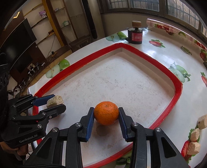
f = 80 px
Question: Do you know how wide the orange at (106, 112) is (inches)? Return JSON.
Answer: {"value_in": 1.4}

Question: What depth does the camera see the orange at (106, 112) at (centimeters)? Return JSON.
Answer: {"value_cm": 10.1}

